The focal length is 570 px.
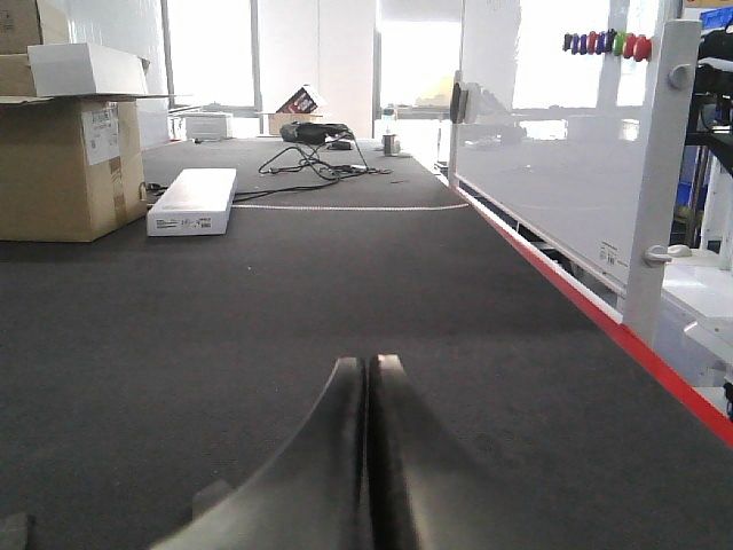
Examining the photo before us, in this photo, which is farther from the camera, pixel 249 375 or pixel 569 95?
pixel 569 95

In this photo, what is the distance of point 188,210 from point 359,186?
2.239ft

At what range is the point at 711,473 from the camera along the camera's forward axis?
41.5 centimetres

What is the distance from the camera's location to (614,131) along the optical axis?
0.739 metres

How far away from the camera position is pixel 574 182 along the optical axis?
34.69 inches

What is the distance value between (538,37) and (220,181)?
2.522 ft

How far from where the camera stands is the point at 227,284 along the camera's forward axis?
804mm

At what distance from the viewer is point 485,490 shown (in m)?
0.075

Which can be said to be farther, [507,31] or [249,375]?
[507,31]

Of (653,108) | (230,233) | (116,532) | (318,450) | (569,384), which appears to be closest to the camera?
(318,450)

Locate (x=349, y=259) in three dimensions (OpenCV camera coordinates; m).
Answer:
(-0.024, 0.004, 0.939)

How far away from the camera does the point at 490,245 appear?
1.027 meters

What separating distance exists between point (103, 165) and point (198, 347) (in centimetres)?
57.7

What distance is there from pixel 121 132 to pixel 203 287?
48.0 cm

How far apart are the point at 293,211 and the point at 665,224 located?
2.724ft

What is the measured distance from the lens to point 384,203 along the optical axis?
1.413m

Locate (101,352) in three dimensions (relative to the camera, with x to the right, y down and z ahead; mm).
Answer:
(-273, 99, 591)

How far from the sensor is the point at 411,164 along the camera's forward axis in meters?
2.195

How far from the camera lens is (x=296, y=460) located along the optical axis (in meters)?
0.081

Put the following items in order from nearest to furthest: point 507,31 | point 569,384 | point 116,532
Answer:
point 116,532
point 569,384
point 507,31

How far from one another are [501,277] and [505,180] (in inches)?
18.49

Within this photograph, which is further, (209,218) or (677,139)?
(209,218)

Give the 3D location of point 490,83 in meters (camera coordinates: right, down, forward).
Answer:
(0.312, -0.430, 1.398)
